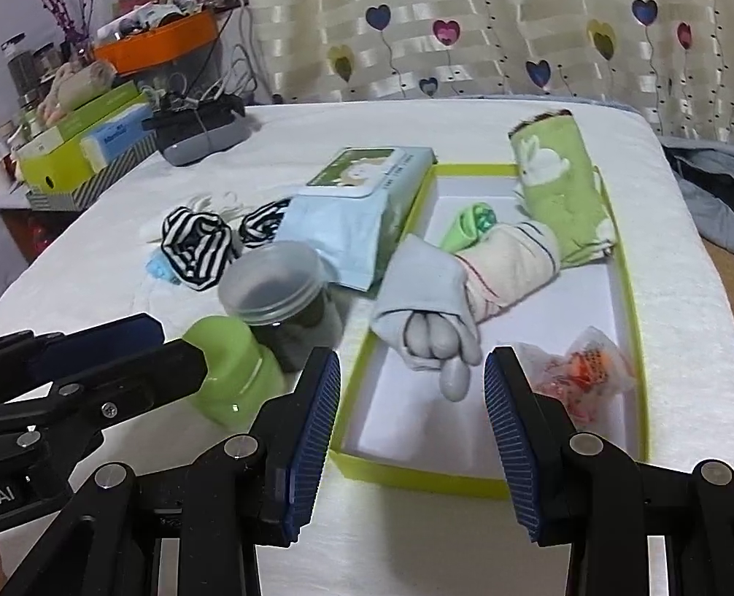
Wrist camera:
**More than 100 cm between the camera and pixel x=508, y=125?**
no

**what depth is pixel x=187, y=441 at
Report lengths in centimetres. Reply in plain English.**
Pixel x=187, y=441 lies at roughly 26.4 cm from the camera.

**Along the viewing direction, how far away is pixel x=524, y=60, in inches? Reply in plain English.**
In this image, the depth of pixel x=524, y=60 is roughly 25.2 in.

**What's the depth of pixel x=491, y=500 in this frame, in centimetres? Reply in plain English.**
Pixel x=491, y=500 lies at roughly 20.2 cm from the camera.

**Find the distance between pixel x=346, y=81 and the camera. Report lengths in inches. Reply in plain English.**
Looking through the camera, pixel x=346, y=81 is about 30.0 in away.

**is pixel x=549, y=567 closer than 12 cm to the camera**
no

